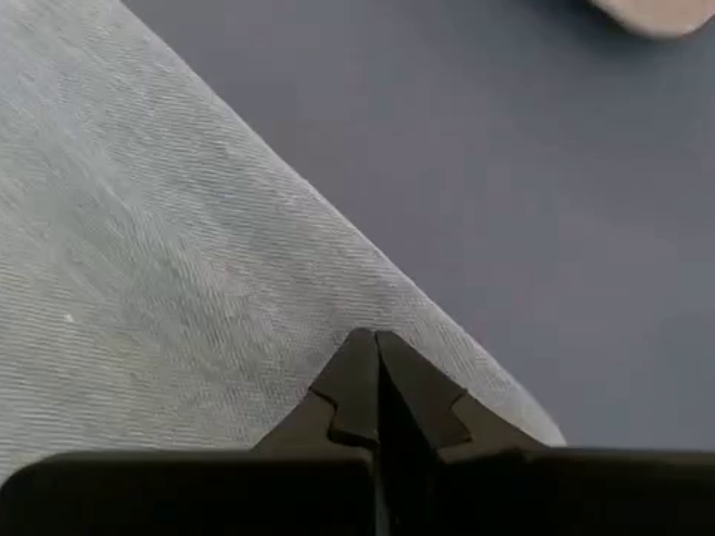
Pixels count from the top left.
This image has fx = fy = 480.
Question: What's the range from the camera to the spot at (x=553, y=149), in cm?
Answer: 19.5cm, roughly.

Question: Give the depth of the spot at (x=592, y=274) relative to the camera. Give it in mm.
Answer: Estimated at 170mm.

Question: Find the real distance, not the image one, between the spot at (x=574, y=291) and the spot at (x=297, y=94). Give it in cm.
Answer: I'd say 11.9cm.

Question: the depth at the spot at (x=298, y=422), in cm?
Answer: 6.4cm.

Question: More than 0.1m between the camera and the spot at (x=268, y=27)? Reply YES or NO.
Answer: YES

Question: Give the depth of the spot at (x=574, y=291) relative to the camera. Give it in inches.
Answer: The spot at (x=574, y=291) sits about 6.5in away.

